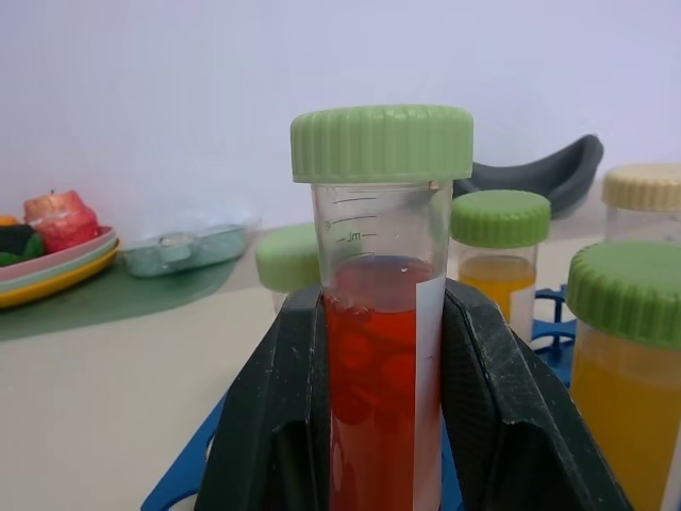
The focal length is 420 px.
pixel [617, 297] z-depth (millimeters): 94
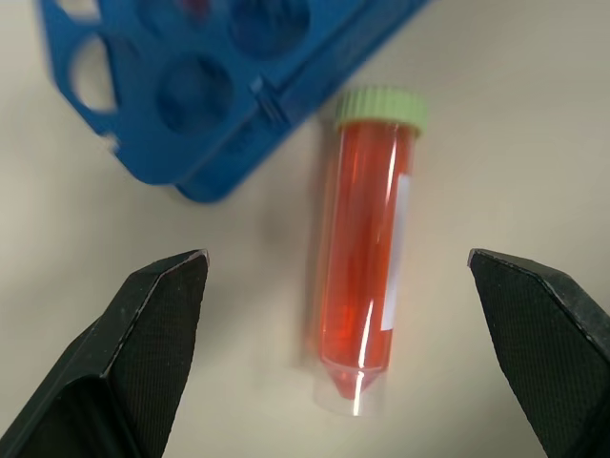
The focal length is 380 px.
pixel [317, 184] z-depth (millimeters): 166
